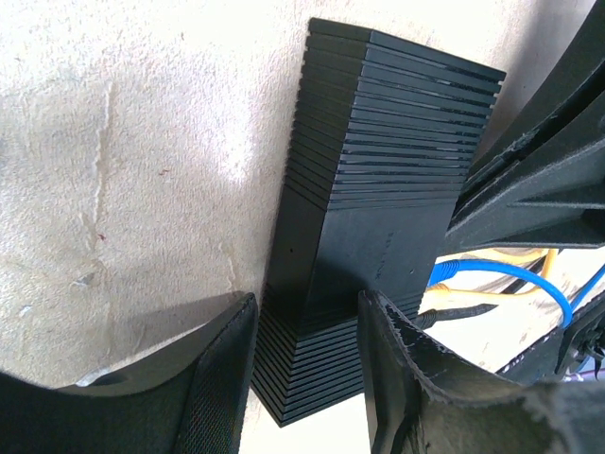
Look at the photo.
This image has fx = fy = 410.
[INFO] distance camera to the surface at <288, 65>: 5in
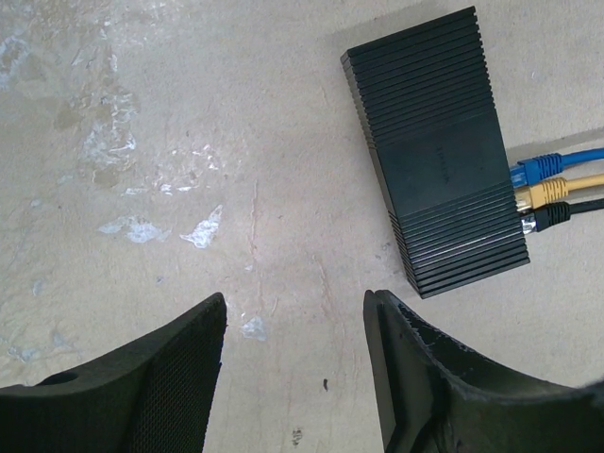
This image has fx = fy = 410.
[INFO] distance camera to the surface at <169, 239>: 10in
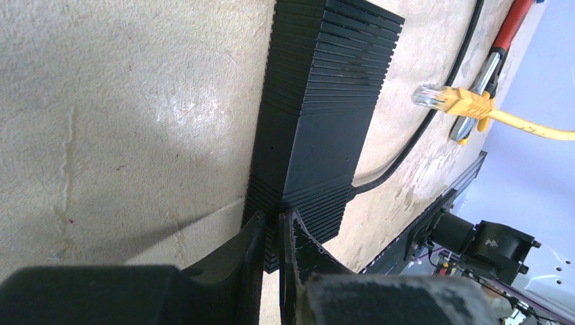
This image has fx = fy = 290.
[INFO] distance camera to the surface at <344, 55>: 5in
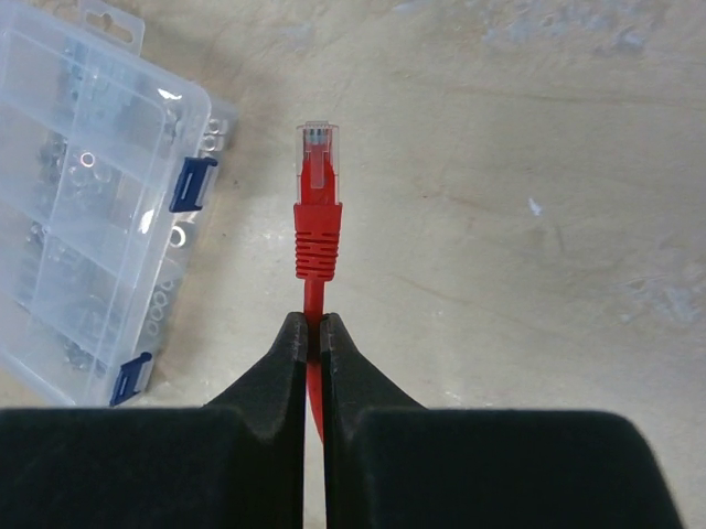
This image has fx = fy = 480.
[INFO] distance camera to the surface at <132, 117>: 9in
